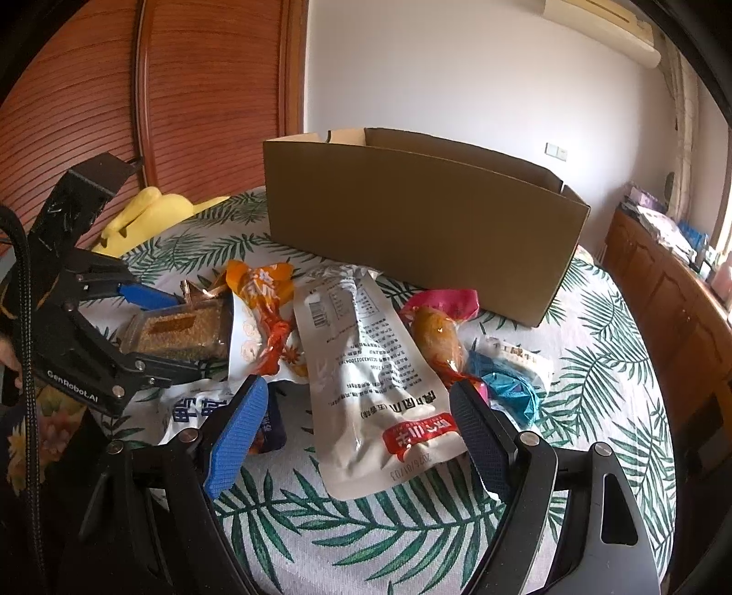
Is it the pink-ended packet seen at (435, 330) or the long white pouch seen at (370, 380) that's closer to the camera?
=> The long white pouch
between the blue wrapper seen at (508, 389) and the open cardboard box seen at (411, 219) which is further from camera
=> The open cardboard box
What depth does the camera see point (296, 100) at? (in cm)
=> 172.5 cm
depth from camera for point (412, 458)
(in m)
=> 0.109 m
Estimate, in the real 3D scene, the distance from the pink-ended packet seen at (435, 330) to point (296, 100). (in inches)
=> 89.7 in
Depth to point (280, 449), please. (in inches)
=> 5.3 in
